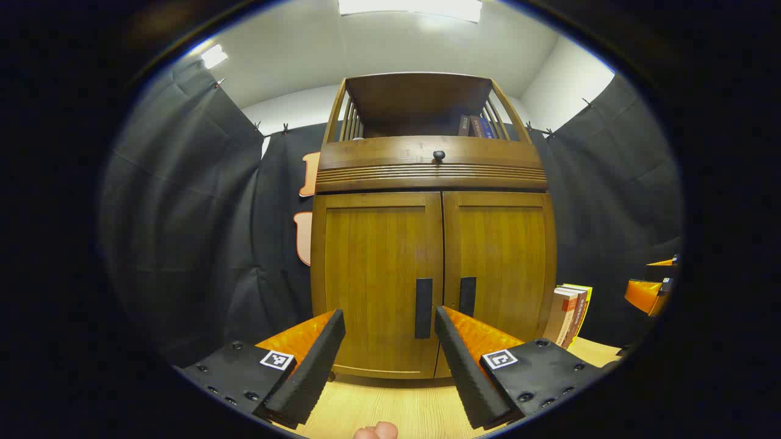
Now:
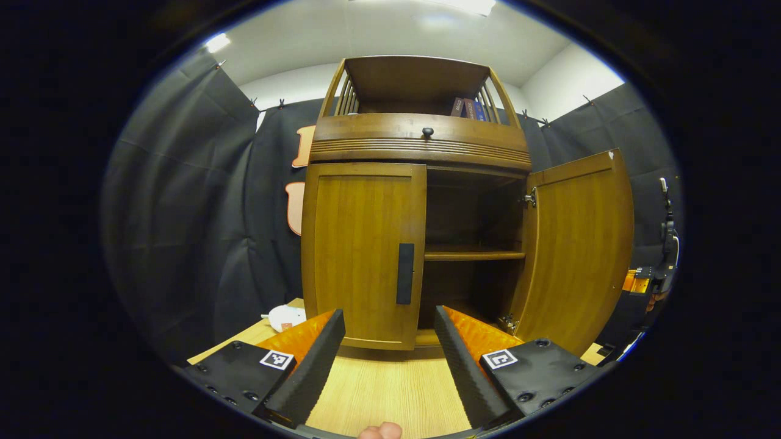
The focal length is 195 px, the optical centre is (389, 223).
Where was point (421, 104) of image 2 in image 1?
[426, 124]
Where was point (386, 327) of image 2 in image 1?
[404, 359]
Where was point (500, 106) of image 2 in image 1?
[508, 121]
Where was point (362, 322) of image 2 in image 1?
[379, 355]
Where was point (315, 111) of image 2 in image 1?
[319, 136]
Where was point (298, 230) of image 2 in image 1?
[307, 262]
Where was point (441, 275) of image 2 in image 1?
hidden
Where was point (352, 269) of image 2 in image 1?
[366, 306]
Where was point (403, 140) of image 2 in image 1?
[413, 166]
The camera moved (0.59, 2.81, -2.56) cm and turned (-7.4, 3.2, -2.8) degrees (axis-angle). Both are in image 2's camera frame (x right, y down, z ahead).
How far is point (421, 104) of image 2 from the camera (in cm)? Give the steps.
Same point in image 1: (426, 124)
Lens distortion: too large to triangulate
Depth ≈ 78.5 cm
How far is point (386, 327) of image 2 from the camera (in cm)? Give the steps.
Same point in image 1: (404, 359)
Lens distortion: too large to triangulate
Depth ≈ 42.3 cm
